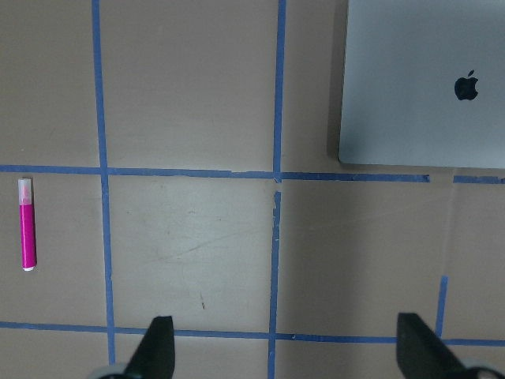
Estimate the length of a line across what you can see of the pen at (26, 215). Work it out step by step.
Physical size ≈ 13.3 cm
Endpoints: (25, 178), (29, 270)
Apparent size = √((29 − 25)² + (270 − 178)²) = 92 px
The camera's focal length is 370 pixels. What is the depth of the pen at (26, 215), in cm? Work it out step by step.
Distance from the camera = focal length × physical size ÷ apparent size = 370 × 13.3 ÷ 92 = 53.5 cm
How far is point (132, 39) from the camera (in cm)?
47.7
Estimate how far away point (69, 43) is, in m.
0.481
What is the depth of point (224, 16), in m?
0.468
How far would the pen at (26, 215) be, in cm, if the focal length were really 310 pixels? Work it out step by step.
Distance from the camera = focal length × physical size ÷ apparent size = 310 × 13.3 ÷ 92 = 44.8 cm
